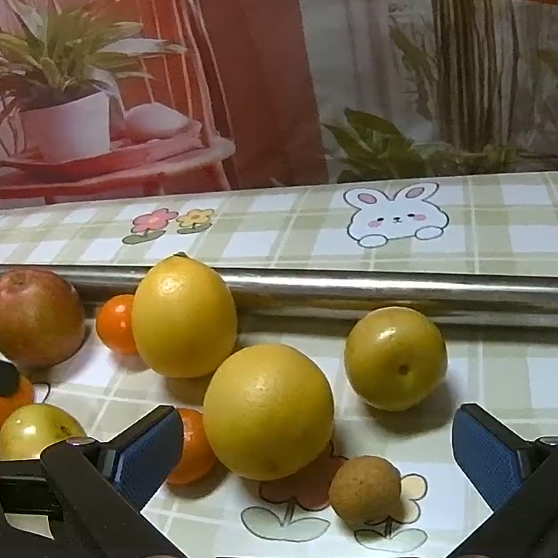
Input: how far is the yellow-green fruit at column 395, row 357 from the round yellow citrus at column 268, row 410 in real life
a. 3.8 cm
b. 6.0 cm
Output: b
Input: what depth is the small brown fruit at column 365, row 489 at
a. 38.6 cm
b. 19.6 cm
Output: b
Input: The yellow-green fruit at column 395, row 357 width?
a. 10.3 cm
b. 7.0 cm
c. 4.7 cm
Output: c
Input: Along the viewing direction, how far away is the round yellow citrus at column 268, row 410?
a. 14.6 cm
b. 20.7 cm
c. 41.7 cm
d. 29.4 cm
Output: b
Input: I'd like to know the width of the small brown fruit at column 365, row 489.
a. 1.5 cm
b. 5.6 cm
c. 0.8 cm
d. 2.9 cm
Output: d
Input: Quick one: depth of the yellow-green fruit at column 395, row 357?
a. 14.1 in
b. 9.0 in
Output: b
